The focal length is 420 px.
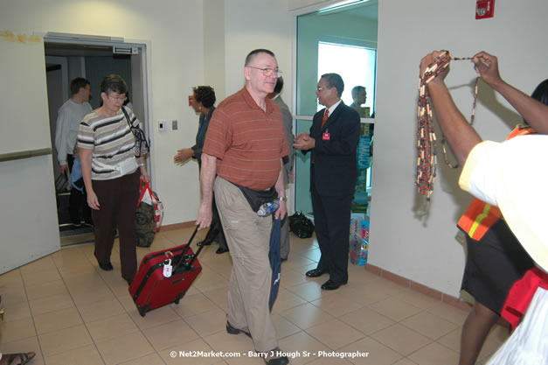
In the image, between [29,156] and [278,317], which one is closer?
[278,317]

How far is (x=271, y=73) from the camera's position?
7.66 ft

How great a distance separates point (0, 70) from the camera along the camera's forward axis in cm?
355

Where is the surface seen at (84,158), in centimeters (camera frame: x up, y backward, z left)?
(18, -313, 141)

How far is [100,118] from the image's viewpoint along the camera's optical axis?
10.4 ft

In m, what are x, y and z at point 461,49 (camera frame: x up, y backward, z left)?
(0.91, -2.88, -1.28)

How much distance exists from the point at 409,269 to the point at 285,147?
160cm

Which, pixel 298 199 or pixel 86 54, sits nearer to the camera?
pixel 298 199

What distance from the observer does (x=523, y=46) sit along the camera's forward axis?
8.41ft

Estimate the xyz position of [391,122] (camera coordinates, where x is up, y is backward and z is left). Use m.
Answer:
(0.49, -3.42, -0.96)

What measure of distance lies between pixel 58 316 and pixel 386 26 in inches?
128

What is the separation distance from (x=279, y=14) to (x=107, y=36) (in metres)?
1.89

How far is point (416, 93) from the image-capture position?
3168mm

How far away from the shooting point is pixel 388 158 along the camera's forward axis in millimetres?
3488

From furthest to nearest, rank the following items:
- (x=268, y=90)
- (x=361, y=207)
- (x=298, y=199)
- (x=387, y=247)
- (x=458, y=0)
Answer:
1. (x=298, y=199)
2. (x=361, y=207)
3. (x=387, y=247)
4. (x=458, y=0)
5. (x=268, y=90)

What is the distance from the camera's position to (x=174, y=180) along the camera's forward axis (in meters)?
5.03

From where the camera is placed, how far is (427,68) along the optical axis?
1118mm

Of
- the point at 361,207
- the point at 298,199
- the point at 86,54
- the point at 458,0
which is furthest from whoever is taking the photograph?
the point at 86,54

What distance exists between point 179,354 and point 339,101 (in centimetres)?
217

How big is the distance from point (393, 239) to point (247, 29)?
276 centimetres

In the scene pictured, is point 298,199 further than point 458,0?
Yes

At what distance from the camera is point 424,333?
8.98ft

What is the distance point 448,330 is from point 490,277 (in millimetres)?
1097
